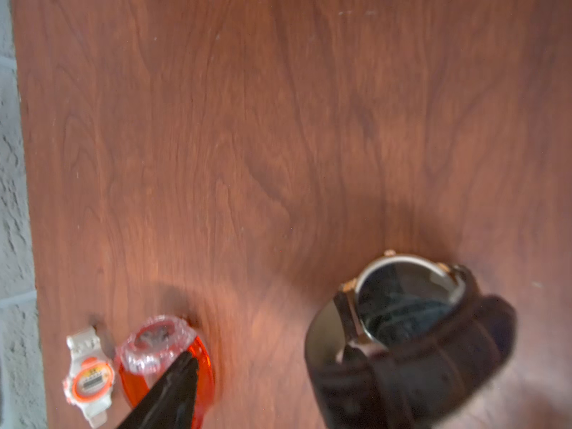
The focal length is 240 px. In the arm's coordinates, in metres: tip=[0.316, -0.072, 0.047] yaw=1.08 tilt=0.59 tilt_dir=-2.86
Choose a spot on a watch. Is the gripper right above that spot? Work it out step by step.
Watch: at (88, 383)
Where the gripper would land: (302, 316)
Gap right in the image ~ -0.172 m
Gap up in the image ~ -0.076 m
Image right, in the arm's axes = (cos(yaw), sin(yaw)) = (cos(1.08), sin(1.08)) = (0.471, 0.882)
Image up, in the arm's axes = (-sin(yaw), cos(yaw)) = (-0.882, 0.471)
Move = gap right * image right + gap up * image up = -0.172 * (0.471, 0.882) + (-0.076) * (-0.882, 0.471) = (-0.014, -0.187) m
Target = tip + move = (0.316, -0.072) + (-0.014, -0.187) = (0.302, -0.259) m
Length of the move = sqrt((-0.014)**2 + (-0.187)**2) = 0.188 m
Lined up (within 0.02 m)? 0.188 >= 0.02, so no
